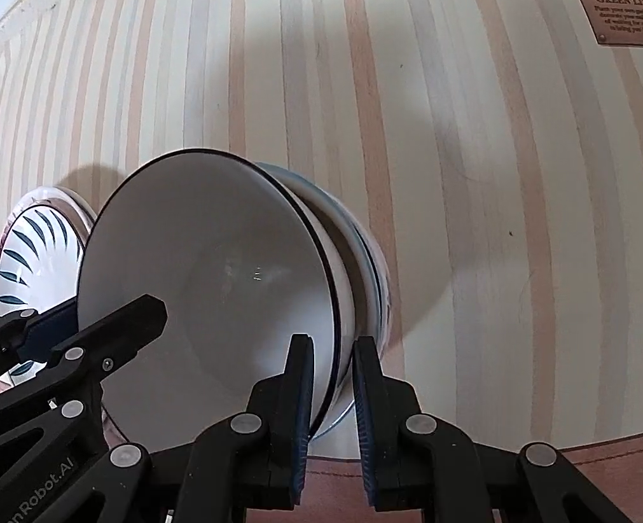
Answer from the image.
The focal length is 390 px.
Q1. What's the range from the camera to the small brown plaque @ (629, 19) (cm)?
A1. Roughly 15.6 cm.

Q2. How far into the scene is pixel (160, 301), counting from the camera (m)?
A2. Roughly 0.153 m.

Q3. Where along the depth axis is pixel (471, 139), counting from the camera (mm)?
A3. Roughly 196 mm.

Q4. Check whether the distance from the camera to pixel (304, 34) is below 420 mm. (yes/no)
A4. Yes.

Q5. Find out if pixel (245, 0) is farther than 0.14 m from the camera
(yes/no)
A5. Yes.

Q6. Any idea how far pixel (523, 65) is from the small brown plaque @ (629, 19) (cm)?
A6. Roughly 9.7 cm.

